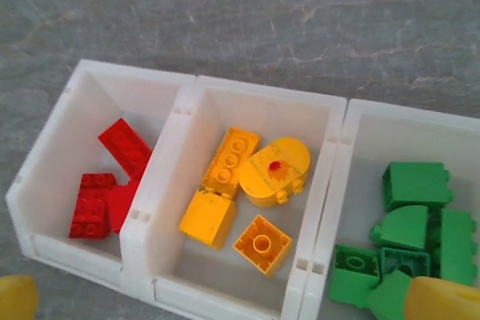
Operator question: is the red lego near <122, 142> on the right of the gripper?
No.

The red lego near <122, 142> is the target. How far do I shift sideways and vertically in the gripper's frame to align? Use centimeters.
Left by 9.7 centimeters, down by 7.0 centimeters.

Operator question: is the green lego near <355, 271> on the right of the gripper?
Yes.

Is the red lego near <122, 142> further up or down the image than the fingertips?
Up.

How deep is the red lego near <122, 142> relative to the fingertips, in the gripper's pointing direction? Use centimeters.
25.9 centimeters.

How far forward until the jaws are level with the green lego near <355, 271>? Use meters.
0.133 meters.

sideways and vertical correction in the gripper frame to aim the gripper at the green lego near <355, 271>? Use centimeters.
Right by 9.7 centimeters, down by 11.9 centimeters.

